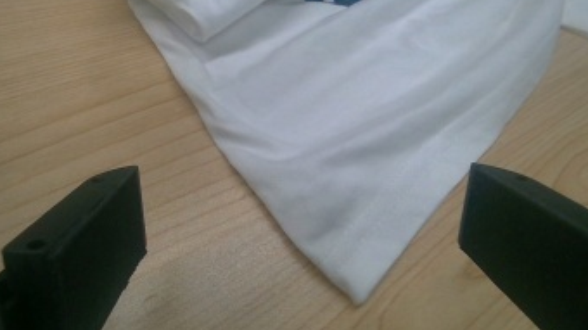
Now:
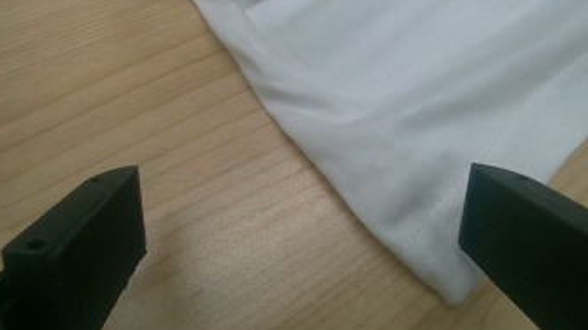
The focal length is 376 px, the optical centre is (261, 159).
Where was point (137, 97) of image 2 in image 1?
[107, 130]
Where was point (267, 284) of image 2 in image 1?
[211, 289]
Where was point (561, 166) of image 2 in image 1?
[444, 199]
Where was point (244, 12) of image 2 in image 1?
[203, 65]
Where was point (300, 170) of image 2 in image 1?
[243, 196]
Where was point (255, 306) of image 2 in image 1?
[200, 307]
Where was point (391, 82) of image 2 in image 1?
[319, 128]
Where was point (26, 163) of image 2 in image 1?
[3, 183]
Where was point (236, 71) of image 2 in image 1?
[193, 113]
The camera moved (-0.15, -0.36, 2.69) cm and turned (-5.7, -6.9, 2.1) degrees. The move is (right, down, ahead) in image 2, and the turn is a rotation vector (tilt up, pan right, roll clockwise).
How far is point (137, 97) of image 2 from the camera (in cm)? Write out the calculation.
Same point in image 1: (107, 130)
Lens distortion: small
Corrected for the turn = (107, 130) rotated by (5.7, 6.9, -2.1) degrees = (155, 99)
Parallax in x = 155 − 137 = 18 px
Pixels from centre = 155 − 261 = -106 px
Depth = (focal length × move right − pixels from centre × move ahead) ÷ parallax = (376 × (-0.15) − (-106) × 2.69) ÷ 18 = (-56.4 − (-285.14)) ÷ 18 = 228.74 ÷ 18 = 12.7 cm
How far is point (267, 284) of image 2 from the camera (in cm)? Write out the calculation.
Same point in image 1: (211, 289)
Lens distortion: small
Corrected for the turn = (211, 289) rotated by (5.7, 6.9, -2.1) degrees = (261, 248)
Parallax in y = 248 − 284 = -36 px
Pixels from centre = 248 − 159 = 89 px
Depth = (focal length × move down − pixels from centre × move ahead) ÷ parallax = (376 × (-0.36) − 89 × 2.69) ÷ (-36) = (-135.36 − 239.41) ÷ (-36) = -374.77 ÷ (-36) = 10.4 cm
